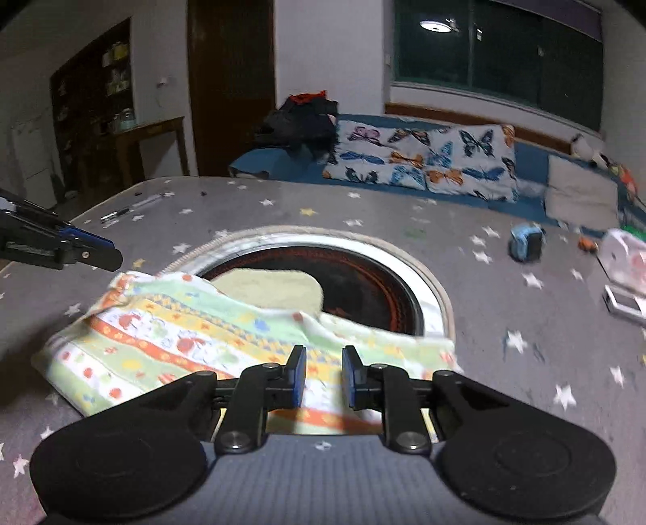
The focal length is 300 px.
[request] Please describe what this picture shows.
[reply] A black two-fingered gripper faces a colourful patterned cloth on a grey, star-printed surface with a round black panel, while a blue sofa with pillows stands beneath a dark window in the background.
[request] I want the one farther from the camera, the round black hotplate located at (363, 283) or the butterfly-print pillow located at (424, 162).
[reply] butterfly-print pillow
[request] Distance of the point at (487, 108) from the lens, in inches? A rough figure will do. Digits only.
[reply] 73
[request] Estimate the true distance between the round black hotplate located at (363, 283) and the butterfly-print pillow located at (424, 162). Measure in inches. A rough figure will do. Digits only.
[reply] 63
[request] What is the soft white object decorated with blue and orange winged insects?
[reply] A butterfly-print pillow
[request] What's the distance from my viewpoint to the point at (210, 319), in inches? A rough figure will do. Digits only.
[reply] 9
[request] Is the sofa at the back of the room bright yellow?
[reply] No, the sofa is blue.
